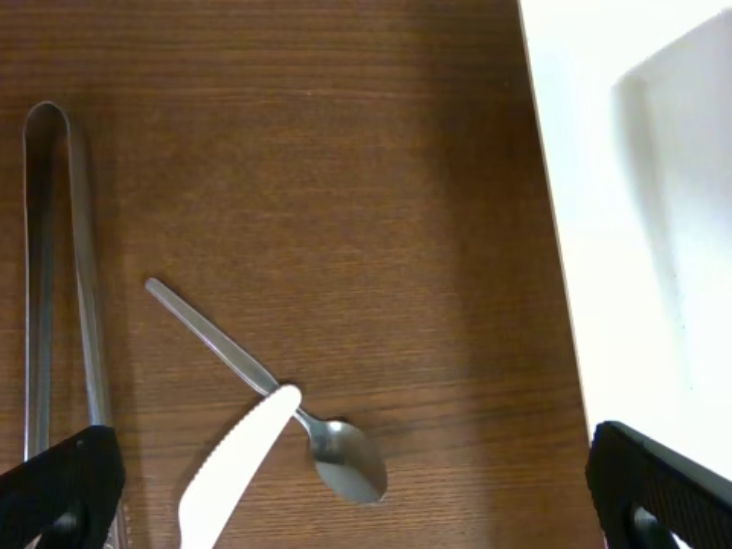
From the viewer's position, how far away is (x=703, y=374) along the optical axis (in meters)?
0.23

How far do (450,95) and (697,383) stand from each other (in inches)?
7.17

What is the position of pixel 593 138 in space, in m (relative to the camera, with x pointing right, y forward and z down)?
(0.112, 0.244, -0.067)

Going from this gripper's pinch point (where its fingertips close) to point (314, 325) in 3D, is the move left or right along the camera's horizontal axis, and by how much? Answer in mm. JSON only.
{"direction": "left", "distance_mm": 21}

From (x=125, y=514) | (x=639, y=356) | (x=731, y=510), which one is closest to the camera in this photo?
(x=731, y=510)

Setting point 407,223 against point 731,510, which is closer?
point 731,510

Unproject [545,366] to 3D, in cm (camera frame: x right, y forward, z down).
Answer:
(8.5, 23.5, 4.4)

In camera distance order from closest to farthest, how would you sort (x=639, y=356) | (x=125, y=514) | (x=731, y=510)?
(x=731, y=510) < (x=125, y=514) < (x=639, y=356)

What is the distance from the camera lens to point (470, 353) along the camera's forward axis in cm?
23.3

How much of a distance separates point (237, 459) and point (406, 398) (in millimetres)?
80

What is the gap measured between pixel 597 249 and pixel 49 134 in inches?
10.42

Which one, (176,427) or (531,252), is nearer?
(176,427)

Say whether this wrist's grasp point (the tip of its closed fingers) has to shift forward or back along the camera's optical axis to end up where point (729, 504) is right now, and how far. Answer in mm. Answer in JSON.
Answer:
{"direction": "back", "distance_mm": 32}

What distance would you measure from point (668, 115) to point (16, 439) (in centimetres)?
33.3

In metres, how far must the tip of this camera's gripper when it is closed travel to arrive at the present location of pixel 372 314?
0.14

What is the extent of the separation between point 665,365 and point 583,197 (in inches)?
3.51

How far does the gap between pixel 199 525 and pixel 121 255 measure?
0.12 m

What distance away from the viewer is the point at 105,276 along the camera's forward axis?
8.81 inches

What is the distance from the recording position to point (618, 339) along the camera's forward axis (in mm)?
236

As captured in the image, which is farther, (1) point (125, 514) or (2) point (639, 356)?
(2) point (639, 356)

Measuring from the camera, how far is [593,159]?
0.24 meters

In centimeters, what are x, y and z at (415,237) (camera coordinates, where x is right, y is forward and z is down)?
(2.3, 23.6, -1.8)

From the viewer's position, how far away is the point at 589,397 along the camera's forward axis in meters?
0.18

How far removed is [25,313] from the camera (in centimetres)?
21.9

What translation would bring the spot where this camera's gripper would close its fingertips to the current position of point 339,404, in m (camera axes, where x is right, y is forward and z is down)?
(-0.010, 0.131, 0.025)

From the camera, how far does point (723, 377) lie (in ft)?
0.73

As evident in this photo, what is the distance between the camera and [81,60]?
23.3cm
